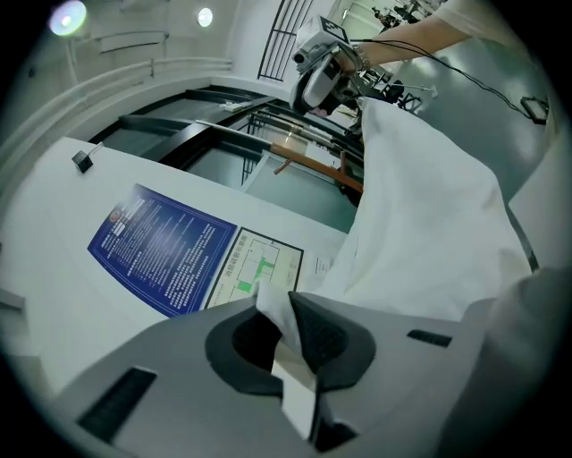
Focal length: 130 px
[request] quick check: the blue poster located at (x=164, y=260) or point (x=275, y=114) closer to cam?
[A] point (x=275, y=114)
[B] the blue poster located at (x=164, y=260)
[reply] [B] the blue poster located at (x=164, y=260)
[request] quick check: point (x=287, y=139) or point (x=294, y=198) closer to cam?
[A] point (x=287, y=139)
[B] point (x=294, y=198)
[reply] [B] point (x=294, y=198)
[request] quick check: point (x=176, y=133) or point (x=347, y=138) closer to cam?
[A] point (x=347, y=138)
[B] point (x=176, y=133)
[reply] [B] point (x=176, y=133)
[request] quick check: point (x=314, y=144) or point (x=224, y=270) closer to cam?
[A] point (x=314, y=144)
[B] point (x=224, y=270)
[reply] [B] point (x=224, y=270)
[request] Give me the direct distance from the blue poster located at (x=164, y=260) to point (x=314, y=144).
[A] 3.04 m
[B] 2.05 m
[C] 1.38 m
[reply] [B] 2.05 m
